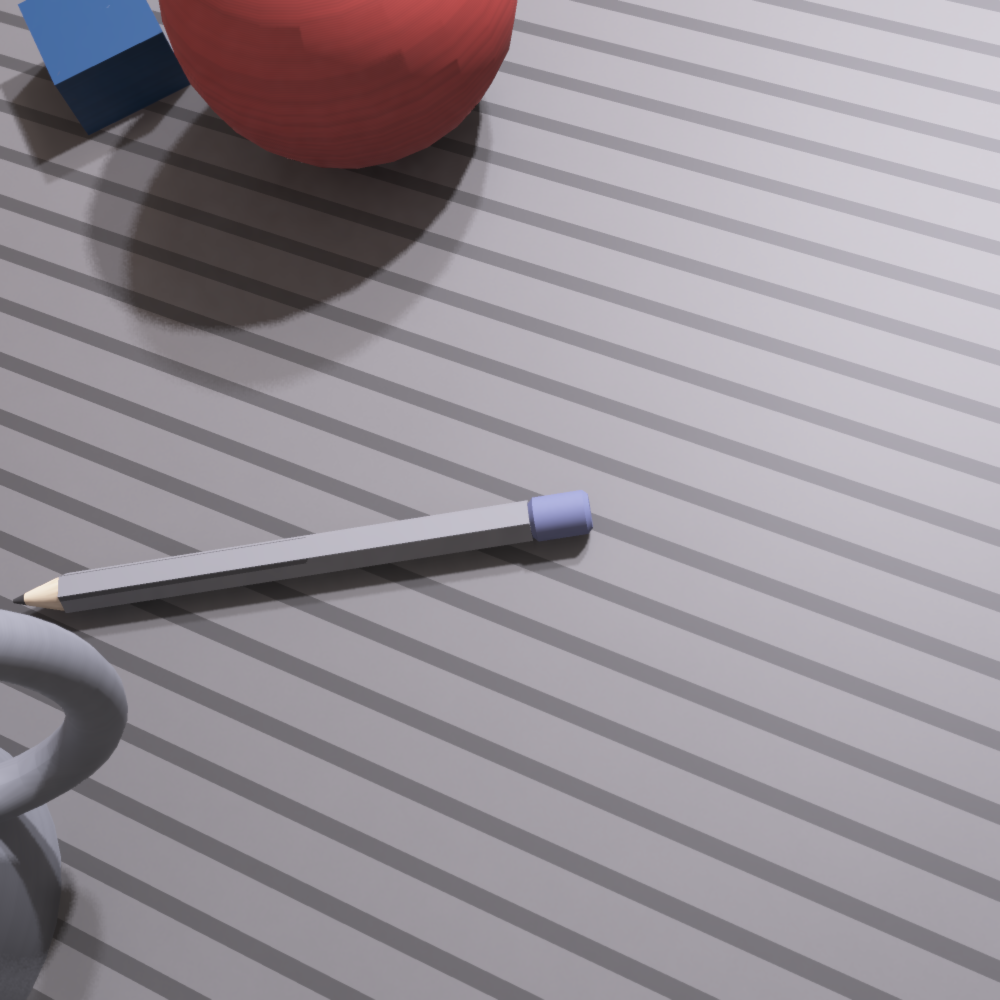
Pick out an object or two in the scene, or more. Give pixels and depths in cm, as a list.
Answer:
- pencil (317, 553): 25.7 cm

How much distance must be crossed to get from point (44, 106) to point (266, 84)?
0.322ft

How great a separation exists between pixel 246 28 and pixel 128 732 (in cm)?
13.9

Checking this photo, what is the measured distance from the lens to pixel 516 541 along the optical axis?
0.255 m

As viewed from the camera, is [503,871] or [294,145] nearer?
[503,871]

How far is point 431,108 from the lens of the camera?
266 millimetres

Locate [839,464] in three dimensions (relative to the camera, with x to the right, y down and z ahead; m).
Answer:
(0.067, -0.007, 0.257)

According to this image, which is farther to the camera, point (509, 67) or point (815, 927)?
point (509, 67)

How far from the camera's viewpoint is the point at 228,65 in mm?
257

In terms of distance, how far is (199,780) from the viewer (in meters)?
0.251

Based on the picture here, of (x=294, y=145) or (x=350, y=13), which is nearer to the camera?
(x=350, y=13)

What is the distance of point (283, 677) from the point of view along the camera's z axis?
0.256m

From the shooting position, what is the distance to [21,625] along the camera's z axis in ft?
0.597

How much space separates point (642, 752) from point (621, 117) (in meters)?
0.146

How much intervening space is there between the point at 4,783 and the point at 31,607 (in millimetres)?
56

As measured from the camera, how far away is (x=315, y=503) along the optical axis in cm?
27.0

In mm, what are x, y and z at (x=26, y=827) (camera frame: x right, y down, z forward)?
(-87, 60, 239)

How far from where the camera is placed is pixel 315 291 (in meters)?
0.291
